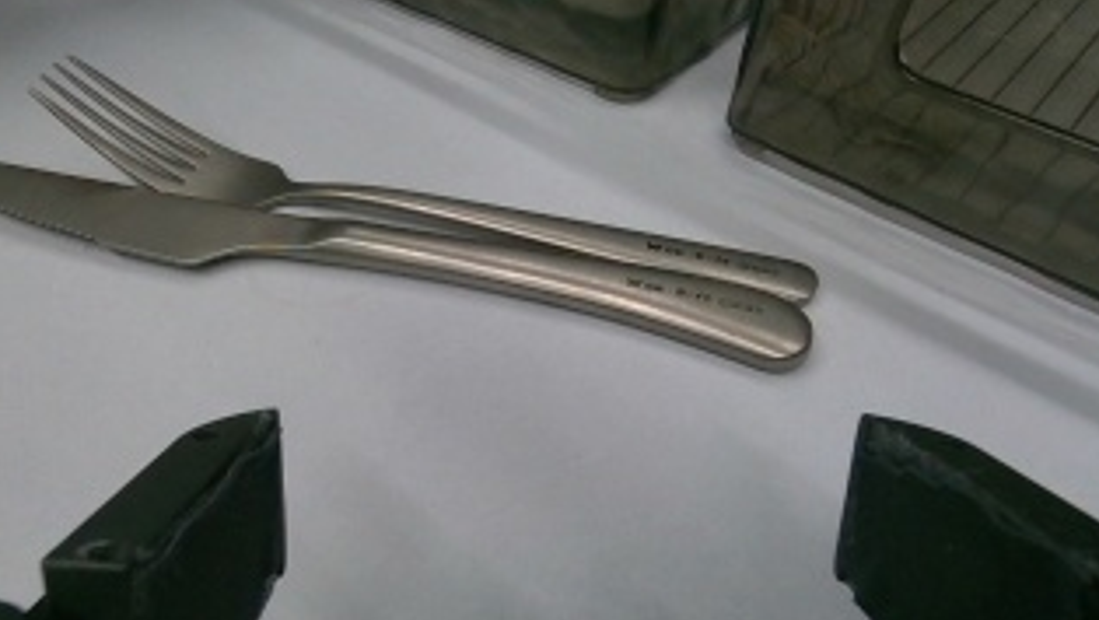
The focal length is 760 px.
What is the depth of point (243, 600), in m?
0.077
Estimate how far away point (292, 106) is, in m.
0.218
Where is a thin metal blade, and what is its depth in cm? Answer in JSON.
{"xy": [159, 229], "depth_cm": 18.2}
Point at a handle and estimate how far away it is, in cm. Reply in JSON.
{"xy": [736, 320], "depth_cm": 15.7}
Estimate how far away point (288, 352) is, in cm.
16.2
